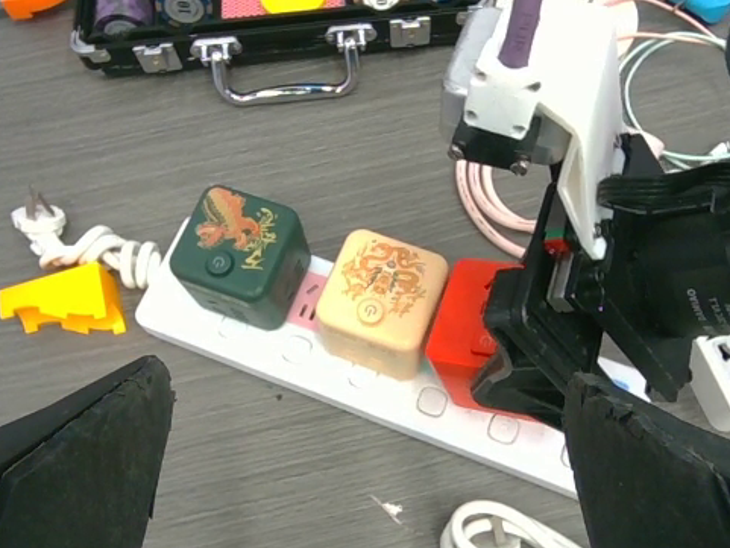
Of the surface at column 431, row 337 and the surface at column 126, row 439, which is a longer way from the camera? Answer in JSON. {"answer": "surface at column 431, row 337"}
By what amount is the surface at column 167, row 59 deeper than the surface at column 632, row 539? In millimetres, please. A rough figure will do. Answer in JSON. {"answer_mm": 369}
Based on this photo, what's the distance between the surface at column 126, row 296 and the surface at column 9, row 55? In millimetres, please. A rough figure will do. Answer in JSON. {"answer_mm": 235}
